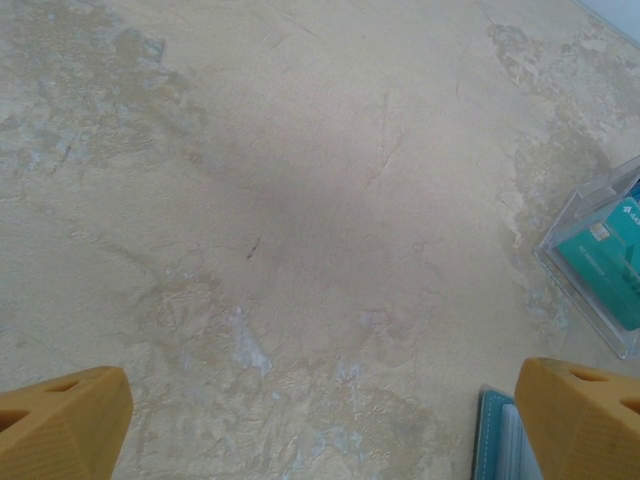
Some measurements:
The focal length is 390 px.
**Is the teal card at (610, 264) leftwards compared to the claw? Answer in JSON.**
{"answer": false}

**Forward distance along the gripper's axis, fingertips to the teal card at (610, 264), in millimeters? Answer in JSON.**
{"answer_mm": 171}

